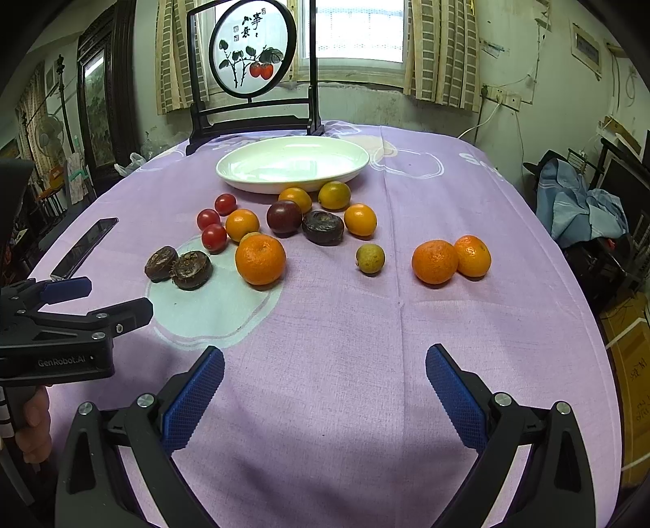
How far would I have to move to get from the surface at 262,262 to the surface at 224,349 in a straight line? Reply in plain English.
About 3 inches, straight-line.

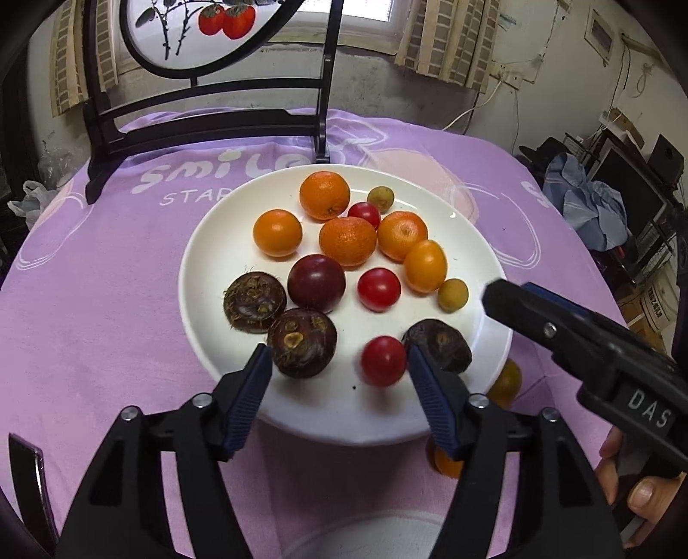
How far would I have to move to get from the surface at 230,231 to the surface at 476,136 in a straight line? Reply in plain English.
About 45 inches, straight-line.

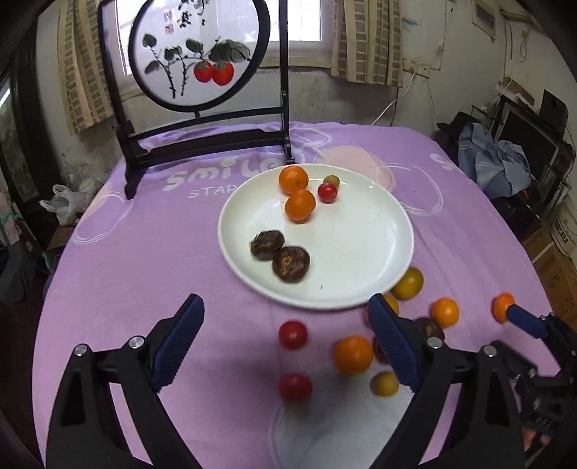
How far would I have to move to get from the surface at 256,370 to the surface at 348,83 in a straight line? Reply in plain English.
About 44 inches, straight-line.

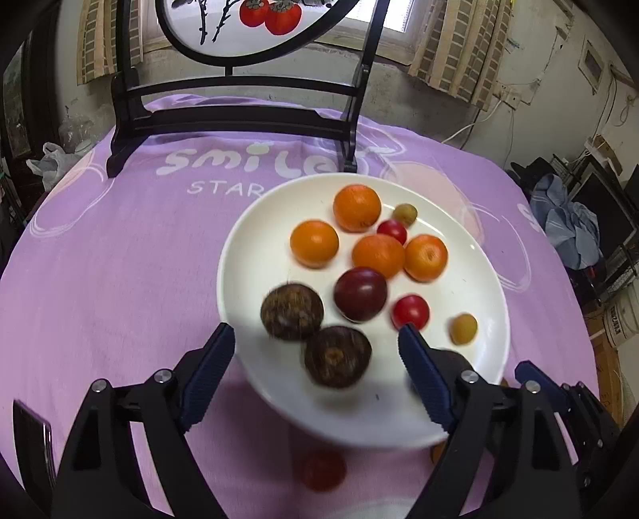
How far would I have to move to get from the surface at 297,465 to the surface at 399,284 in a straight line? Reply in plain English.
About 7 inches, straight-line.

